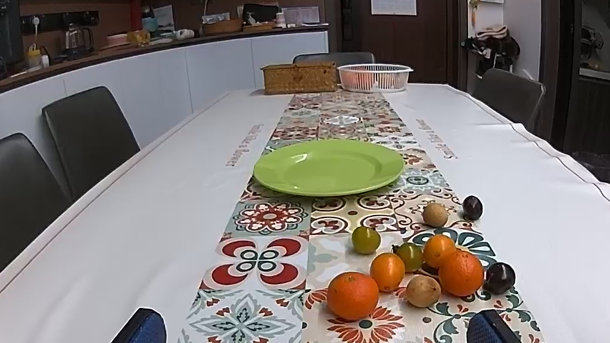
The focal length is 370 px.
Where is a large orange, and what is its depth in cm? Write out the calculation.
Pixel: (351, 293)
Opposite edges: (327, 293), (378, 299)
Size in the image = sqrt((378 - 327)^2 + (299 - 293)^2) = 51 px
Actual size ≈ 4.0 cm
Distance = focal length * actual size / size in the image = 370 * 4.0 / 51 = 29.0 cm
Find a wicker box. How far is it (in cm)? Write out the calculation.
Pixel: (315, 75)
Opposite edges: (264, 79), (336, 75)
Size in the image = sqrt((336 - 264)^2 + (79 - 75)^2) = 72 px
Actual size ≈ 25.1 cm
Distance = focal length * actual size / size in the image = 370 * 25.1 / 72 = 129.0 cm
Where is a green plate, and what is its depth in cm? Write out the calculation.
Pixel: (328, 167)
Opposite edges: (254, 167), (403, 167)
Size in the image = 403 - 254 = 149 px
Actual size ≈ 22.0 cm
Distance = focal length * actual size / size in the image = 370 * 22.0 / 149 = 54.6 cm
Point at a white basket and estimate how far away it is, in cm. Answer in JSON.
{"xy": [365, 78], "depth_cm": 118.9}
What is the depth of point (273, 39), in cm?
205.3
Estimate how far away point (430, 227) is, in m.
0.400
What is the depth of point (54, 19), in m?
1.294
